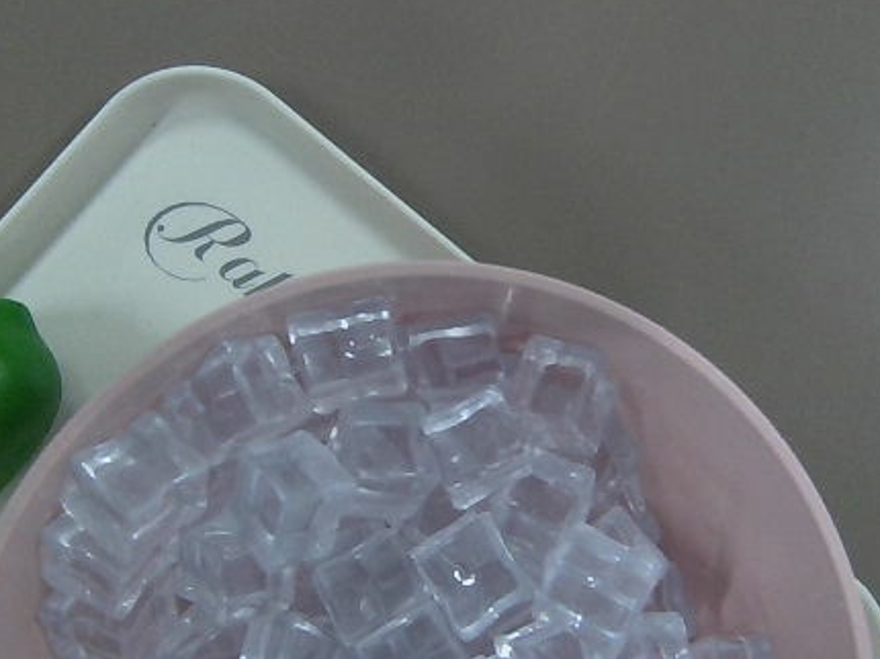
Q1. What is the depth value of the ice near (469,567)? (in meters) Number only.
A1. 0.230

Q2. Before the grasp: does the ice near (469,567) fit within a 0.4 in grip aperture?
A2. no

